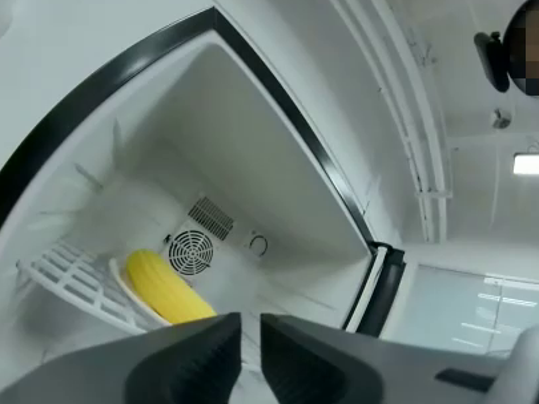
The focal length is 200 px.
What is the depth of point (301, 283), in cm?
36.2
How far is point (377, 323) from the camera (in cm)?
25.3
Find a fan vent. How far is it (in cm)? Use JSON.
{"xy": [190, 250], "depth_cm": 34.4}
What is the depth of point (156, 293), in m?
0.20
